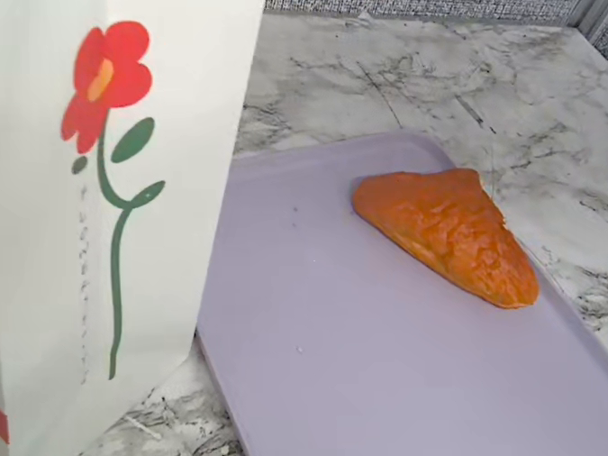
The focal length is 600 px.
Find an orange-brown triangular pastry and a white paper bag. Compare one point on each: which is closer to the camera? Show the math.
Orange-brown triangular pastry: at (438, 214), depth ≈ 43.0 cm
White paper bag: at (0, 50), depth ≈ 13.2 cm
Depths: 13.2 < 43.0
Answer: white paper bag
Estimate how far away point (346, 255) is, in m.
0.432
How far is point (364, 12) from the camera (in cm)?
69.0
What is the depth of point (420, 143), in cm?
53.9
